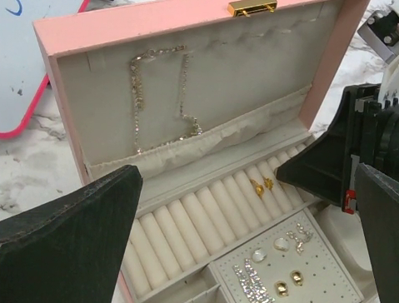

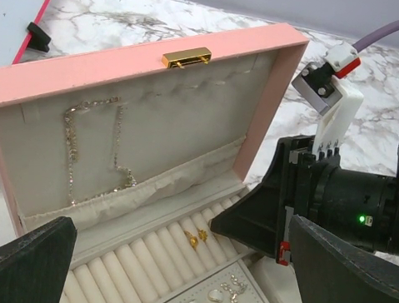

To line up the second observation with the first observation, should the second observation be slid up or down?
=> Up.
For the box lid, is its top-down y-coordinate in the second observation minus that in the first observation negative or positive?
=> Positive.
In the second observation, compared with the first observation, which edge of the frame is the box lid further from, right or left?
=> Right.
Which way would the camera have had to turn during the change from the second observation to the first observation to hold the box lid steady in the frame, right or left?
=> Right.
